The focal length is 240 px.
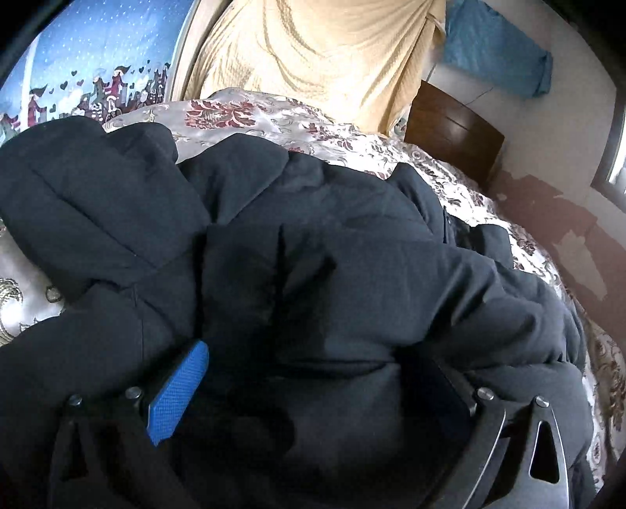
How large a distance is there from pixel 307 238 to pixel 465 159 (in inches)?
65.78

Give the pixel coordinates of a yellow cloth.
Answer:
(313,51)

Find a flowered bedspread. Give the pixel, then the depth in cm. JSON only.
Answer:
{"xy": [250, 117], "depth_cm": 40.0}

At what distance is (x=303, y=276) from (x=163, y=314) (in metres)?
0.07

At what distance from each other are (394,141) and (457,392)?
1365 mm

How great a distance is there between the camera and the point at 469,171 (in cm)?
125.0

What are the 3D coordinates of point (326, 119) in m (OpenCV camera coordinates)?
(0.065, -0.568, 0.772)

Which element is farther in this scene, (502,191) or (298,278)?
(502,191)

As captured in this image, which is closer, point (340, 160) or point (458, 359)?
point (458, 359)

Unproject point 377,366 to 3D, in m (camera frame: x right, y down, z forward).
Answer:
(0.031, 0.043, 0.100)

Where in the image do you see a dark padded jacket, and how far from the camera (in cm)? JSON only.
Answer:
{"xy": [313, 255], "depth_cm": 11.2}

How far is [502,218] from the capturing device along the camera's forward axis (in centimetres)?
74.4

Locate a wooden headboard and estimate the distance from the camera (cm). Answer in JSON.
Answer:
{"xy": [454, 129], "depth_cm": 113.1}

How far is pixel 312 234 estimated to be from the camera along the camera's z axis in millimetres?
117

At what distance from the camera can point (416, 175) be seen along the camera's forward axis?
0.28m

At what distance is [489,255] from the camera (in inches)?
9.45

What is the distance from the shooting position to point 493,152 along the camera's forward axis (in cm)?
112.9

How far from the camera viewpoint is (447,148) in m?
1.21

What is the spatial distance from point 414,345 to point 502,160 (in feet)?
6.04

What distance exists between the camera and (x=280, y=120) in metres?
0.51

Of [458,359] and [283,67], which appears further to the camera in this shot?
[283,67]
